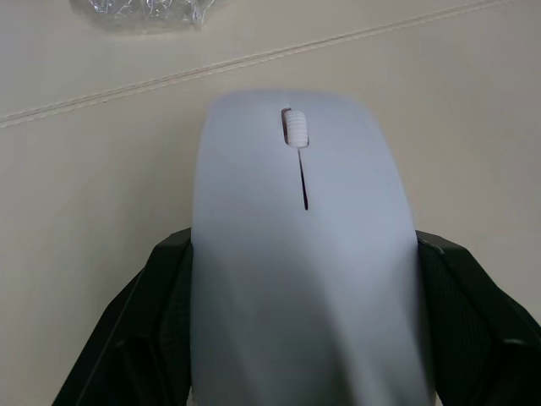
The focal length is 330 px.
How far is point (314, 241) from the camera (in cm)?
7.6
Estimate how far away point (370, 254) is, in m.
0.077
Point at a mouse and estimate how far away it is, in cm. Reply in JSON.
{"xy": [307, 313], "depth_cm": 7.0}
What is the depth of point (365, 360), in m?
0.067
